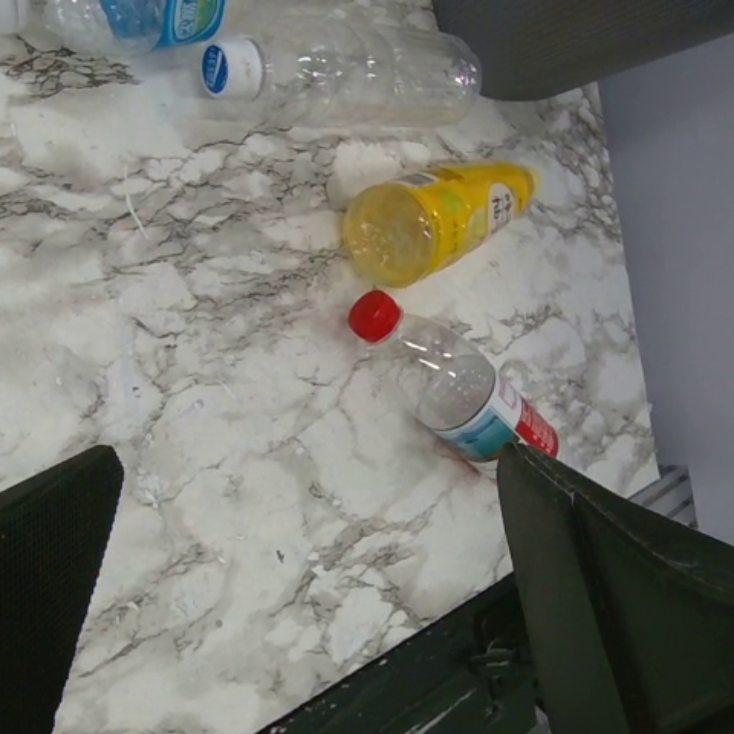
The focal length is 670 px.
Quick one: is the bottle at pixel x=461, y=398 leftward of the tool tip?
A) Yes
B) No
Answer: B)
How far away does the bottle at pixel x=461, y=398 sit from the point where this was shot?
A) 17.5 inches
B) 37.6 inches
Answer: A)
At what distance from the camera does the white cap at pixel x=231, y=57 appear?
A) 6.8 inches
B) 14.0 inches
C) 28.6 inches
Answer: B)
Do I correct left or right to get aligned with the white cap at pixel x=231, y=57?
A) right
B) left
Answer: B)
